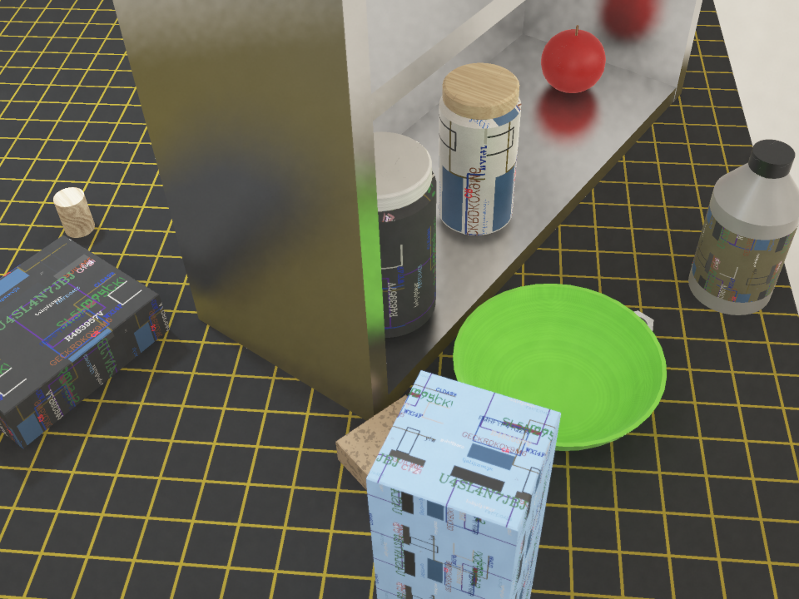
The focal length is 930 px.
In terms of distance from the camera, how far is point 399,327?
0.71m

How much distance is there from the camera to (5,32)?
1.09 meters

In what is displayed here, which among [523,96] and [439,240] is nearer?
[439,240]

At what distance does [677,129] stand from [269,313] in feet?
1.58

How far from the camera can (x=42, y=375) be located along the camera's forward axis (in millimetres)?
678

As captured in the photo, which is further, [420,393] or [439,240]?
[439,240]

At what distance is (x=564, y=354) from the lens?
72.8cm

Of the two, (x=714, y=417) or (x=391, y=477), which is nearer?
(x=391, y=477)

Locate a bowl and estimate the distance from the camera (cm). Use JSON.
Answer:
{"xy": [565, 359], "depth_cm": 72.6}

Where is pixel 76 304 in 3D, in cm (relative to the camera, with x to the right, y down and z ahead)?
(-25.2, 0.4, 72.7)

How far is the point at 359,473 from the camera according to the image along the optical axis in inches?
25.53

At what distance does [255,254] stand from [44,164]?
1.267ft

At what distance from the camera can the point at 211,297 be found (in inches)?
28.76

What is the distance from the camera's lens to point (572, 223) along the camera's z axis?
0.84 meters

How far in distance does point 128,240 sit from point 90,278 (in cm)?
10.1

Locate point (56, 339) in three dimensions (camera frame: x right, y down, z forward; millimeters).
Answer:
(-259, 30, 703)

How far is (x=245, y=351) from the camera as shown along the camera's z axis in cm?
74.6

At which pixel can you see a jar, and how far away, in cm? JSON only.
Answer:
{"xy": [478, 148], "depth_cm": 73.1}
